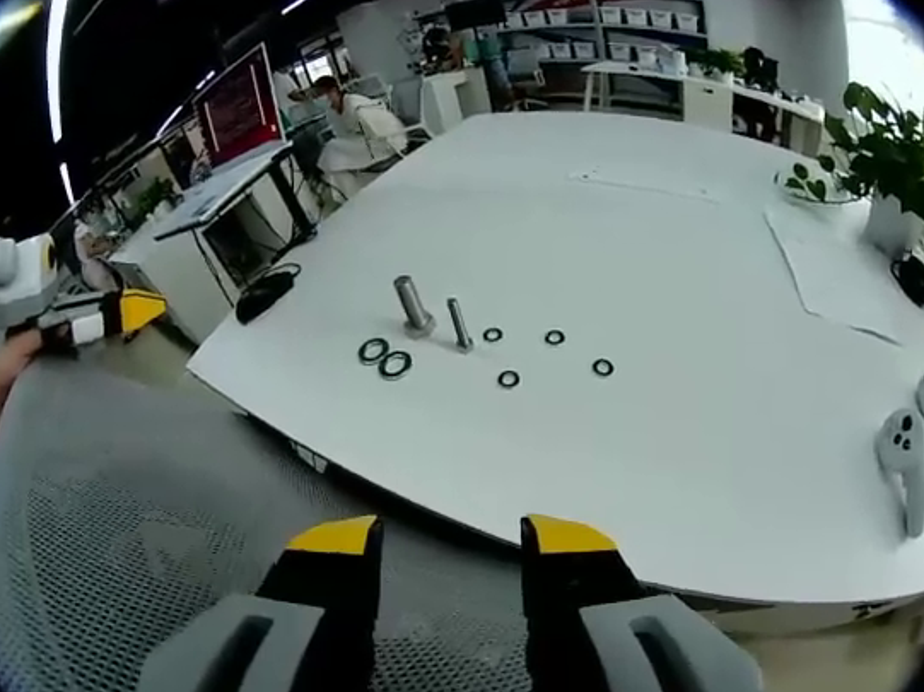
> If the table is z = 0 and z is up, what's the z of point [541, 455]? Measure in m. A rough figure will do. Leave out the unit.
0.00
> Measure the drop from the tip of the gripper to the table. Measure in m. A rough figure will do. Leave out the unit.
0.13
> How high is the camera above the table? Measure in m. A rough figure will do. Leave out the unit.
0.26
